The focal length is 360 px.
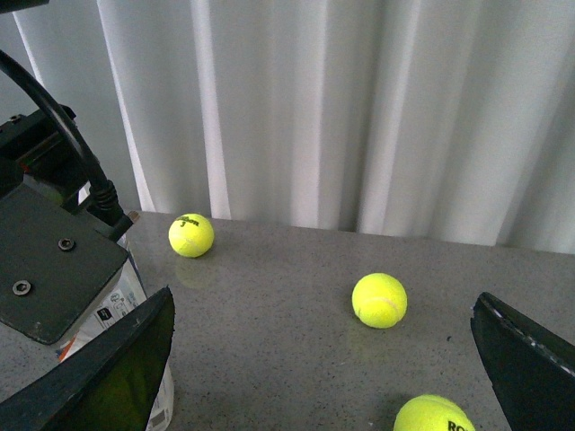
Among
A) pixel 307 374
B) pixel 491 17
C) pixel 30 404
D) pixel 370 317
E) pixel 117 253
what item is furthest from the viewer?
pixel 491 17

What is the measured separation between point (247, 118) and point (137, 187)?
0.258 m

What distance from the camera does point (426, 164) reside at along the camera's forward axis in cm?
59.9

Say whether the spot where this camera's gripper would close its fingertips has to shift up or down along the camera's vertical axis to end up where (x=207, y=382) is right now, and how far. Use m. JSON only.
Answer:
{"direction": "down", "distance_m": 0.155}

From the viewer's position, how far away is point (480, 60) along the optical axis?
1.685 ft

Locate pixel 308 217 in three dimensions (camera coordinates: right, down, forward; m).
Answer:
(0.038, -0.004, 0.665)

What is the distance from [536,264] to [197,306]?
55.2 cm

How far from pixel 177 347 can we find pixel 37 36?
50.7cm

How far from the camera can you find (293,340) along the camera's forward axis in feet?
1.447

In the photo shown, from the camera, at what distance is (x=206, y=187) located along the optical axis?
687mm

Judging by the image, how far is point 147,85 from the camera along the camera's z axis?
1.883 feet

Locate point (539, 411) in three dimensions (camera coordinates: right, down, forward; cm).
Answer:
(5.5, 4.2, 7.7)

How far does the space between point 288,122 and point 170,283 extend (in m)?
0.320

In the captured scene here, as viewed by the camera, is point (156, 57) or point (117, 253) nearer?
point (117, 253)

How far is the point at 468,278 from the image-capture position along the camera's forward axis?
555 mm

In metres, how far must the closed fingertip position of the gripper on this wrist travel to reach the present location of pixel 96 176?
0.131

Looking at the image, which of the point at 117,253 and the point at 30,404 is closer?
the point at 30,404

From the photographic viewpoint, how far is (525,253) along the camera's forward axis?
62.1 cm

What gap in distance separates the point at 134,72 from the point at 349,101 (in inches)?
13.27

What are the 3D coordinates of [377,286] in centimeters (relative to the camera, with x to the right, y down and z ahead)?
(11.1, 8.3, 44.1)

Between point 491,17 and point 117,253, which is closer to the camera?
point 117,253

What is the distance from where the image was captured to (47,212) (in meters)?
0.144

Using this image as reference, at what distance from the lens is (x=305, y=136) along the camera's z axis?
584 millimetres

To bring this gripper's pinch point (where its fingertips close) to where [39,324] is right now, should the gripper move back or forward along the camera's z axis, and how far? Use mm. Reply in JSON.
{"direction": "forward", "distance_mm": 21}

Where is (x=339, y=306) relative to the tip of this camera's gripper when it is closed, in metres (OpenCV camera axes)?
(0.063, 0.097, 0.394)

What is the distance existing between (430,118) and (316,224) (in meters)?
0.261

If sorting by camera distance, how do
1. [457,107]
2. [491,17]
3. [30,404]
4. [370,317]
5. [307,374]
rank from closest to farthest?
[30,404], [307,374], [370,317], [491,17], [457,107]
